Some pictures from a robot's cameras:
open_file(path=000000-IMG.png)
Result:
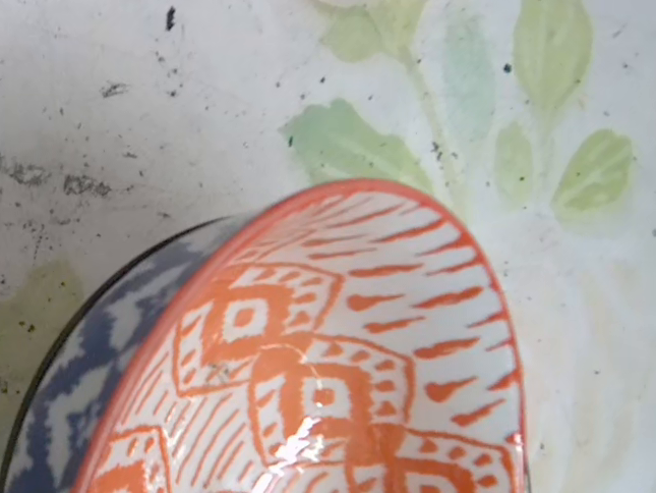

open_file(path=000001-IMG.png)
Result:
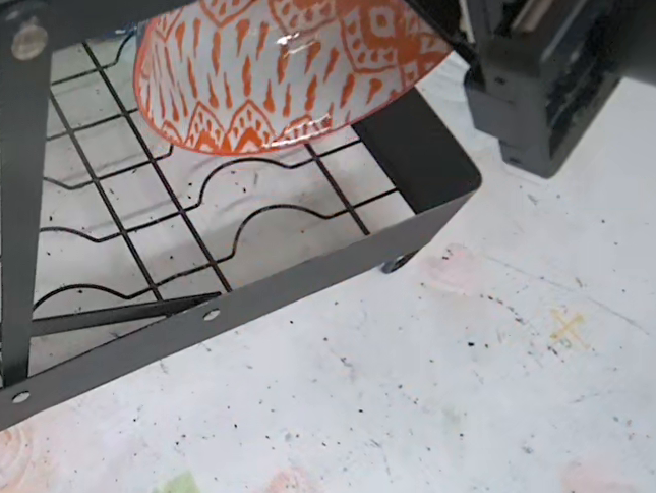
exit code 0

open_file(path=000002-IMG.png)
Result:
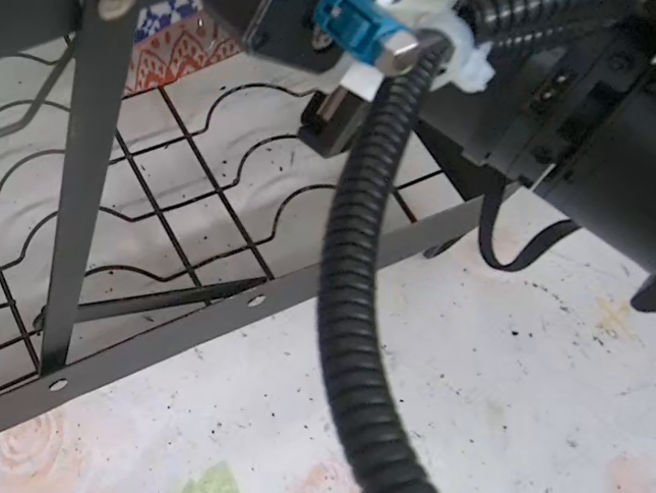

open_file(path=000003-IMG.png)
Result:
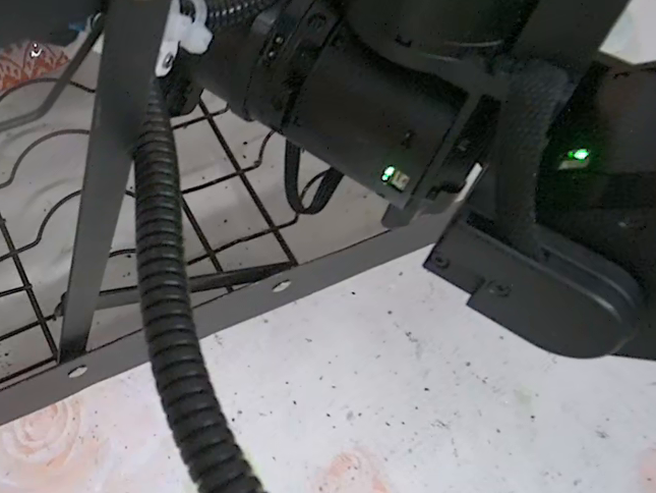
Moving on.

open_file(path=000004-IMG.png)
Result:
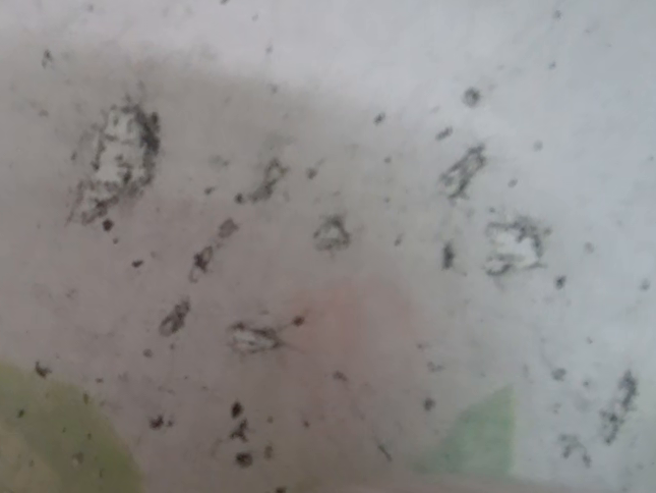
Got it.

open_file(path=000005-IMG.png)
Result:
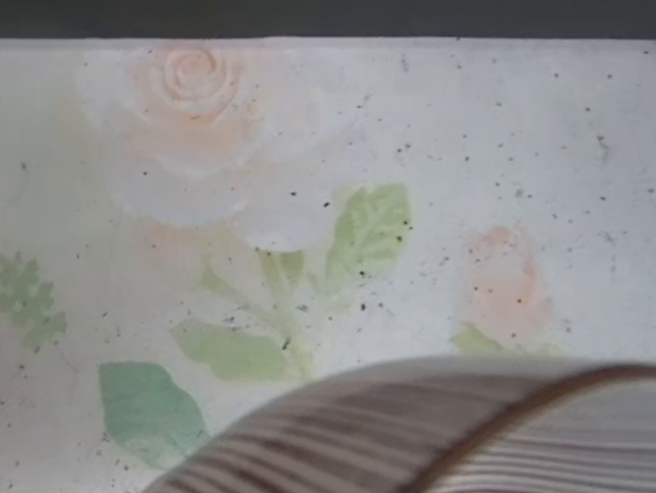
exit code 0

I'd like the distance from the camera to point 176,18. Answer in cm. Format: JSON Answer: {"estimate_cm": 24.0}
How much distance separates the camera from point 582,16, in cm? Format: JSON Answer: {"estimate_cm": 32.8}
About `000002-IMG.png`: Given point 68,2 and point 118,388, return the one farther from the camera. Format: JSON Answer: {"estimate": "point 118,388"}
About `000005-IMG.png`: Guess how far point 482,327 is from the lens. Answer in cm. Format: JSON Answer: {"estimate_cm": 32.0}
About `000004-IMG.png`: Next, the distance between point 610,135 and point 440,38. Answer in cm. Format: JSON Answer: {"estimate_cm": 3.6}
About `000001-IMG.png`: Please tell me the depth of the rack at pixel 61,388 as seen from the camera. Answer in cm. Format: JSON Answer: {"estimate_cm": 29.0}
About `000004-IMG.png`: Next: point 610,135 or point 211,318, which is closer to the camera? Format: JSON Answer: {"estimate": "point 211,318"}
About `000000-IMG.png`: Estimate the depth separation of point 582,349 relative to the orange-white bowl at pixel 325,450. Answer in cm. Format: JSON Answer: {"estimate_cm": 9.6}
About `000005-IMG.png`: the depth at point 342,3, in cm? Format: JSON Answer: {"estimate_cm": 26.5}
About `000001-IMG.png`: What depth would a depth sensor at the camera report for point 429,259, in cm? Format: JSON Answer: {"estimate_cm": 45.5}
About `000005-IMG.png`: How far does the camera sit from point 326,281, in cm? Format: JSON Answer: {"estimate_cm": 28.8}
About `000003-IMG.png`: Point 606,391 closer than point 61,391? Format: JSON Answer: {"estimate": false}
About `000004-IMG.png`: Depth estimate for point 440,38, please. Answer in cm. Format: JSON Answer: {"estimate_cm": 12.4}
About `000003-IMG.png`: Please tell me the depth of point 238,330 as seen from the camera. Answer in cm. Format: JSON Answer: {"estimate_cm": 35.7}
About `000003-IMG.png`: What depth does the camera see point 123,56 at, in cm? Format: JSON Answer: {"estimate_cm": 12.6}
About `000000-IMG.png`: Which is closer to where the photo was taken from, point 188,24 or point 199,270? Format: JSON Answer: {"estimate": "point 199,270"}
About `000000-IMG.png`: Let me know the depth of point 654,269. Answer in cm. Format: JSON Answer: {"estimate_cm": 28.8}
